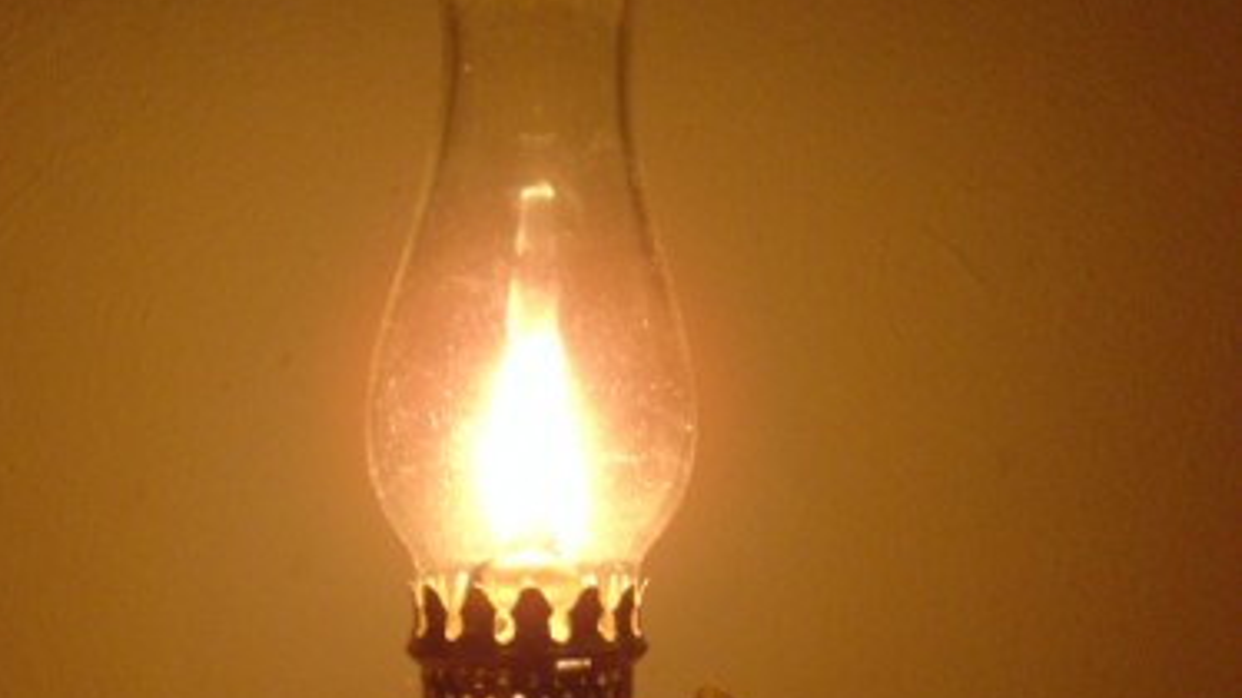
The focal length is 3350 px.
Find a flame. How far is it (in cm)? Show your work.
Pixel: (532, 443)
Endpoints: (529, 280), (536, 566)
Span in pixels = √((536 − 529)² + (566 − 280)²) = 286 px
Physical span ≈ 5.9 cm
Distance from the camera = focal length × physical span / span in pixels = 3350 × 5.9 / 286 = 69.1 cm
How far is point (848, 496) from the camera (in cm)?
82.2
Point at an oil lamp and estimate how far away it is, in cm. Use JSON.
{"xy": [523, 546], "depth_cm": 69.8}
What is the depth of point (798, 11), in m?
0.799
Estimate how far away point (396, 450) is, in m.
0.702
